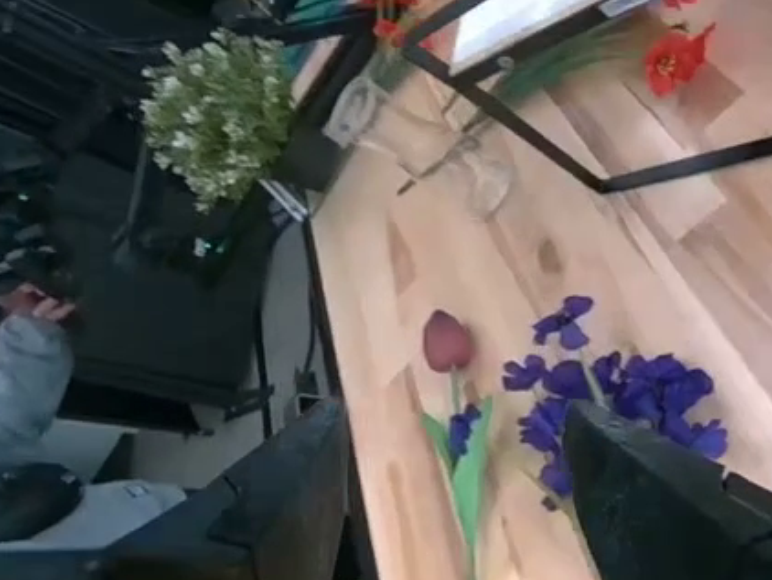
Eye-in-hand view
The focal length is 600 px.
What is the remaining forward travel for the fingers to reach the dark red flower @ (x=447, y=343)? In centimetres, please. No need to be exact. Tell me briefly. About 32cm, forward only.
